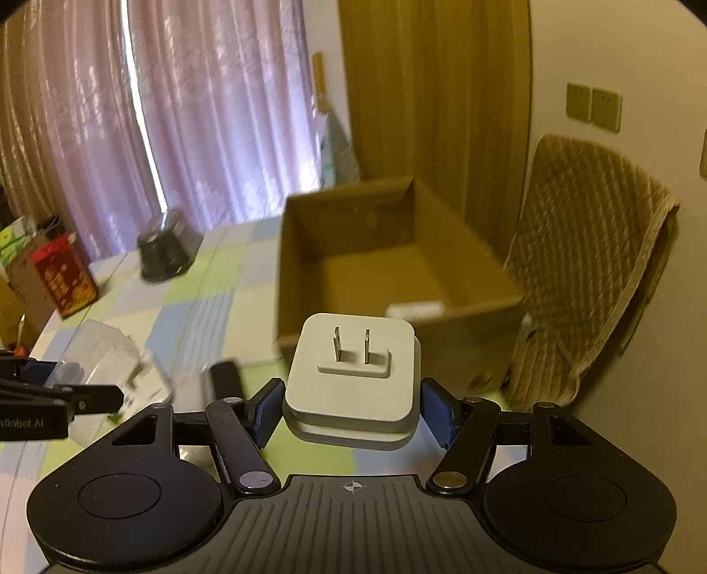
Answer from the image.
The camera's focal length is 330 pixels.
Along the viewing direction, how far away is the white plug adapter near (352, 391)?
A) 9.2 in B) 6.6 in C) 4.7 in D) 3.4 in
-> C
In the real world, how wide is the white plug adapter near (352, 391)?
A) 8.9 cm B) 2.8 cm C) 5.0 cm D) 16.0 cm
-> C
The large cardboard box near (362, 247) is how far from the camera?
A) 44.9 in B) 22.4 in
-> B
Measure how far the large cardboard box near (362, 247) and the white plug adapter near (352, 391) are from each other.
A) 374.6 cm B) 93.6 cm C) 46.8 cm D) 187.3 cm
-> C
